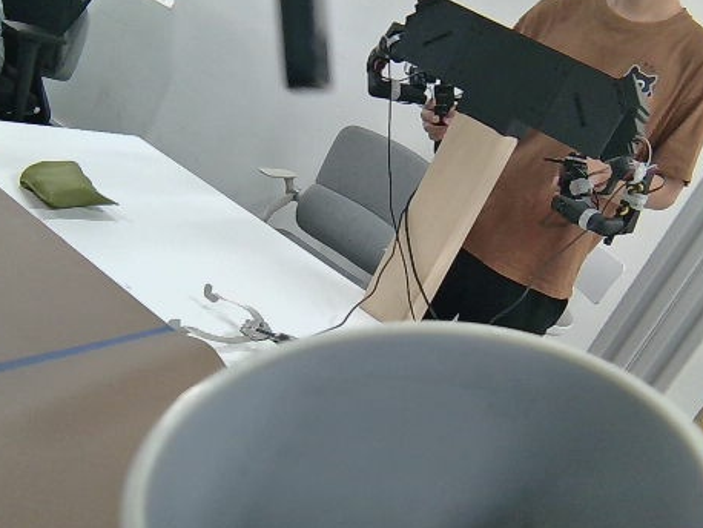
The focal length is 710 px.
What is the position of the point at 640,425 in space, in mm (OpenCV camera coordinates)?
(58, 32, 140)

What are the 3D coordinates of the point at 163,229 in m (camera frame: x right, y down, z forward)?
(-0.334, -0.061, 1.265)

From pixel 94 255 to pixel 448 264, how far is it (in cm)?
61.9

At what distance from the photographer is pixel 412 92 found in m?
1.278

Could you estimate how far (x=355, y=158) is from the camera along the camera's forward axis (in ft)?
8.221

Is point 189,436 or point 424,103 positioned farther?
point 424,103

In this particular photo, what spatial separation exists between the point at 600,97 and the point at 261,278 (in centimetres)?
62.9

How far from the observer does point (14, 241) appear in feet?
2.564

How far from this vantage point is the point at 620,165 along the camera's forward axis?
1117mm

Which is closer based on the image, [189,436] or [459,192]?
[189,436]

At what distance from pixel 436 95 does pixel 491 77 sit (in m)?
0.111

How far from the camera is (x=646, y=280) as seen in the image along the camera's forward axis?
19.65 inches

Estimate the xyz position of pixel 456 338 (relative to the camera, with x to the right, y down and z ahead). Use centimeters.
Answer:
(2.3, 1.6, 15.6)

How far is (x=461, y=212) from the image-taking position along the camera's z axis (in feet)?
4.077

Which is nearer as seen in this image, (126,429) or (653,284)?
(653,284)

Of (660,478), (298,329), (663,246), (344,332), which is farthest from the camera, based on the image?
(298,329)

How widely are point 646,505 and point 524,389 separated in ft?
0.110

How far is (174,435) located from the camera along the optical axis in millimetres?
137

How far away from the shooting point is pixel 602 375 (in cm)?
14.5

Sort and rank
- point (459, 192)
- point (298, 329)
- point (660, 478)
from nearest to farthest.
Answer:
point (660, 478)
point (298, 329)
point (459, 192)

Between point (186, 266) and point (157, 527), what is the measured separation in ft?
3.497

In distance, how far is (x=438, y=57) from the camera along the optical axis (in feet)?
4.019

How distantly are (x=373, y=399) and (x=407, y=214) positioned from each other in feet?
3.708
